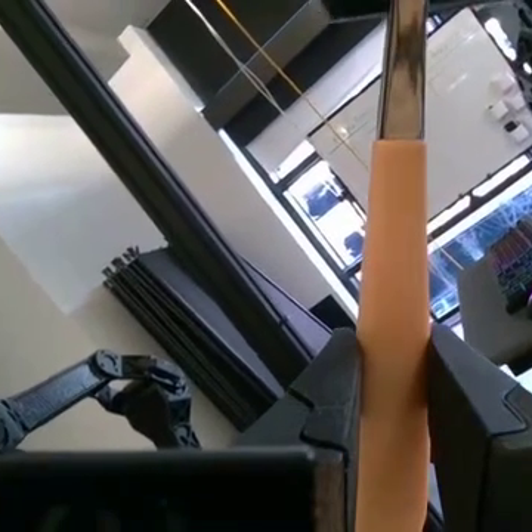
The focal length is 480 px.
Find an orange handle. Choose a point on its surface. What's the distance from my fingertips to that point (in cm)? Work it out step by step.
Where the fingertips would meet: at (385, 349), depth ≈ 10.9 cm
Orange handle: at (392, 348), depth ≈ 9.8 cm
Forward = object depth - fingertip depth = 9.8 - 10.9 = -1.1 cm
Right of the fingertips ≈ 0.0 cm
Down from the fingertips ≈ -0.2 cm
Total distance = √(forward² + right² + down²) = √((-1.1)² + 0.0² + (-0.2)²) = 1.1 cm
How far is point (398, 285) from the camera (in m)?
0.101
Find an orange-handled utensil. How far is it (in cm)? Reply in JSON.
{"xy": [392, 281], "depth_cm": 10.1}
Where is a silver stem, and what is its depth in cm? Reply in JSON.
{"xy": [405, 61], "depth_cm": 10.1}
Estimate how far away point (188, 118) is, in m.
3.201
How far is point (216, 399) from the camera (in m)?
2.675
